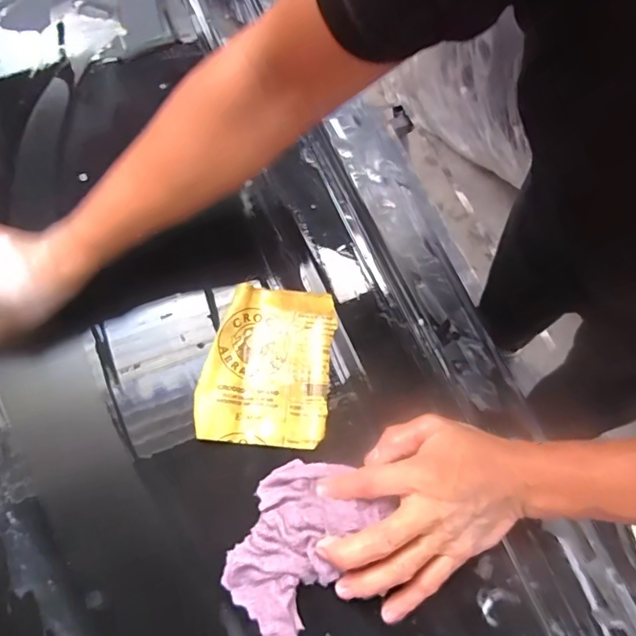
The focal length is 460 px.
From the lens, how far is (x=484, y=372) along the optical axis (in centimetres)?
43.6

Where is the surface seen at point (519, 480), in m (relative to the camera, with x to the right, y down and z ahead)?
(0.154, 0.124, 0.360)

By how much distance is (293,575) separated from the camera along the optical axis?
1.122 feet

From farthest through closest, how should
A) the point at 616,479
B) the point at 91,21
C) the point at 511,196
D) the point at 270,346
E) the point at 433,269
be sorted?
the point at 511,196 > the point at 91,21 > the point at 433,269 > the point at 270,346 > the point at 616,479

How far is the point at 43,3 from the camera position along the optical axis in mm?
608

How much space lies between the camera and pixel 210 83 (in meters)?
0.328

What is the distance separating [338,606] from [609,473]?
0.720 feet

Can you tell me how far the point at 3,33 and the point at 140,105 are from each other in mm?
208

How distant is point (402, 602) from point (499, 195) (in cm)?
194.5

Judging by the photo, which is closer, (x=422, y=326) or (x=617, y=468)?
(x=617, y=468)

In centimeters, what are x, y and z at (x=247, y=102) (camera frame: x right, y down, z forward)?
(-5.1, -15.6, 32.7)

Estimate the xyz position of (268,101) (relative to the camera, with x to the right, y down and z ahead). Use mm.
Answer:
(-36, -157, 328)

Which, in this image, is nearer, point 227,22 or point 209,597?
point 209,597

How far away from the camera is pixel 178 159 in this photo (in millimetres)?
347

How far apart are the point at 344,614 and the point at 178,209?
0.342 metres

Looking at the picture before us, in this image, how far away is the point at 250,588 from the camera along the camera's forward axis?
1.138 feet

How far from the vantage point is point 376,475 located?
347 millimetres

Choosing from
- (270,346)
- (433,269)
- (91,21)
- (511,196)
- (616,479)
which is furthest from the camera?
(511,196)

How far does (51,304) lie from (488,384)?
39.2cm

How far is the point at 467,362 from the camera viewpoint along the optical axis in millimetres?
432

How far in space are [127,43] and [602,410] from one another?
0.787 metres

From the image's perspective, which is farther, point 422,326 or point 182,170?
point 422,326

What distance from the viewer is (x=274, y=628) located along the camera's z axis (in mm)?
335
